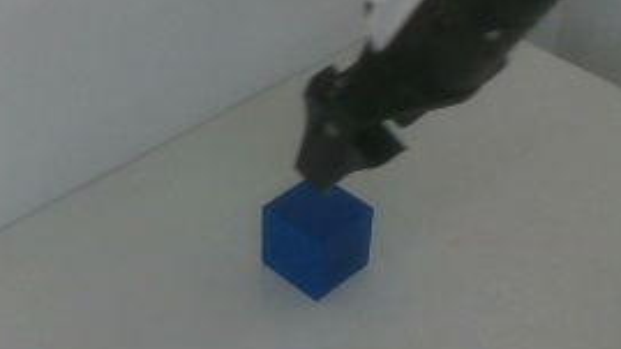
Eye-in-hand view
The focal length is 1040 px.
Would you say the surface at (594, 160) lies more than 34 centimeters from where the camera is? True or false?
True.
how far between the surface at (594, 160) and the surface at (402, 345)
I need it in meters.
Roughly 0.233 meters.
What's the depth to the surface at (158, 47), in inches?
Roughly 28.8 inches.
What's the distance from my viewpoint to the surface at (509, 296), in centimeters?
Roughly 68.8 centimeters.
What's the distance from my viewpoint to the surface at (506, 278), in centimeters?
Roughly 70.1 centimeters.
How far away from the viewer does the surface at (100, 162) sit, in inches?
Roughly 29.6 inches.
